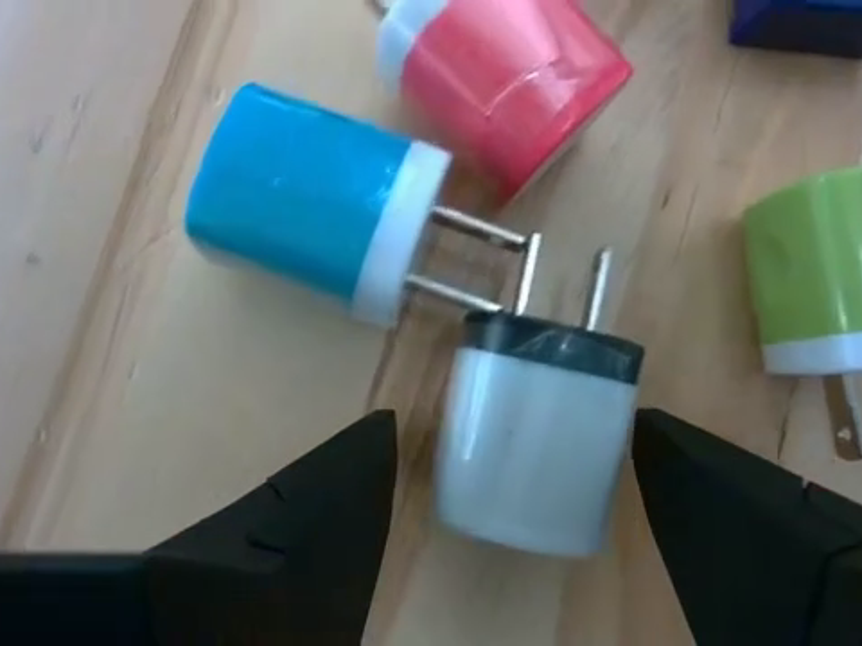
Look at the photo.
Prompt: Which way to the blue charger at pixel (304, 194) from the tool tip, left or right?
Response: left

